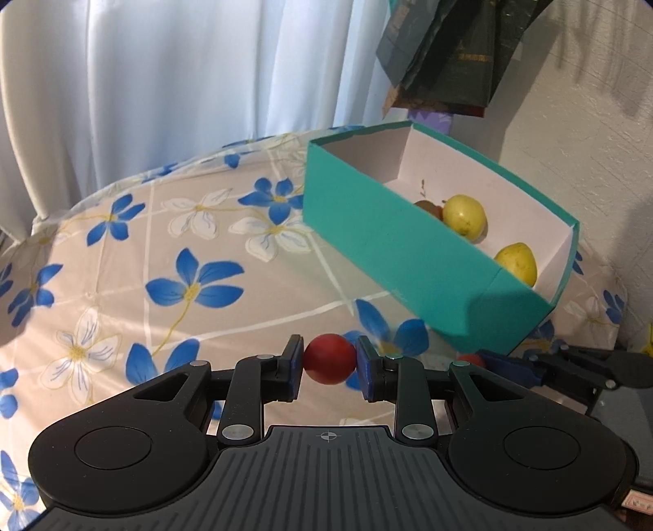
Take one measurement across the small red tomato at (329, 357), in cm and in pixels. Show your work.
True span ~ 2.5 cm
Endpoints: (329, 333), (329, 384)
Apparent span = 384 - 333 = 51 px
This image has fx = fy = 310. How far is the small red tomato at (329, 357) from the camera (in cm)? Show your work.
Depth = focal length * true span / apparent span = 310 * 2.5 / 51 = 15.2 cm
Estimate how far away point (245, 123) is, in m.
0.543
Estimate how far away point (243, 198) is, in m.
0.412
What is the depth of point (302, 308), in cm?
29.7
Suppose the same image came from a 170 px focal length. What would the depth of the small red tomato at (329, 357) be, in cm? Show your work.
Depth = focal length * true span / apparent span = 170 * 2.5 / 51 = 8.3 cm
